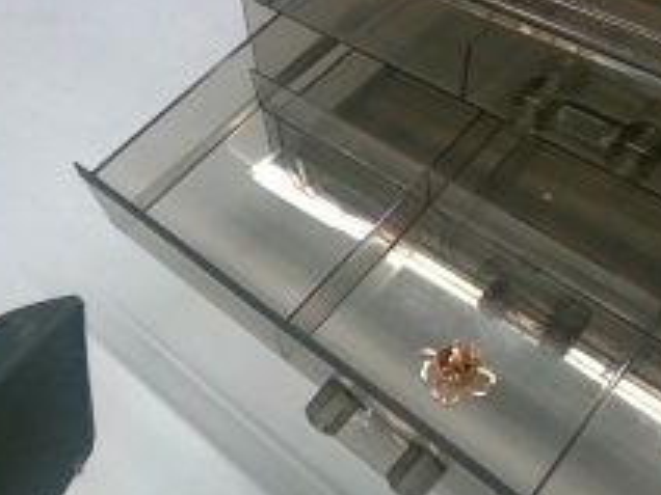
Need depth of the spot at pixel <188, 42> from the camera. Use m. 0.322 m, roughly.
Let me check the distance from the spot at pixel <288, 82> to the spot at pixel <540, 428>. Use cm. Around 14.0 cm, point to point.
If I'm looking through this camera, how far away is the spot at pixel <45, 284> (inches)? Somewhere near 9.6 in.
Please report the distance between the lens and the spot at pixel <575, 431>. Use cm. Around 20.1 cm.
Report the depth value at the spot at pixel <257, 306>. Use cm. 16.5 cm from the camera.
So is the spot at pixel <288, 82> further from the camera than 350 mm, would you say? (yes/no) no
